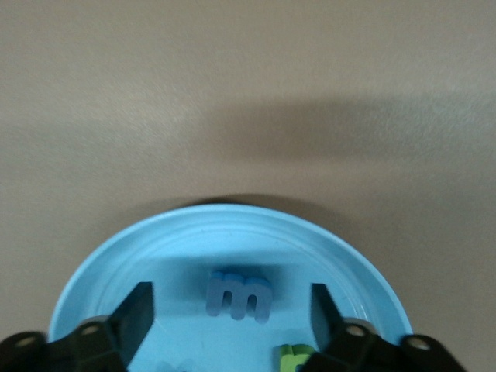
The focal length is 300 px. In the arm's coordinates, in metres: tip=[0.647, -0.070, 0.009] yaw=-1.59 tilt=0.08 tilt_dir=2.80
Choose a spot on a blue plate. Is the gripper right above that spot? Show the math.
Blue plate: at (173, 249)
Spot straight below the gripper: (231, 301)
Gap right in the picture ≈ -0.033 m
Gap up in the picture ≈ 0.028 m
Picture right, in the arm's axes = (cos(yaw), sin(yaw)) = (cos(-1.59), sin(-1.59)) = (-0.019, -1.000)
Picture up, in the arm's axes = (-sin(yaw), cos(yaw)) = (1.000, -0.019)
Move = gap right * picture right + gap up * picture up = -0.033 * (-0.019, -1.000) + 0.028 * (1.000, -0.019) = (0.029, 0.032) m
Goal = tip + move = (0.647, -0.070) + (0.029, 0.032) = (0.676, -0.038) m
Distance to move = sqrt(0.029^2 + 0.032^2) = 0.043 m
Lined up (within 0.02 m)? 0.043 >= 0.02, so no
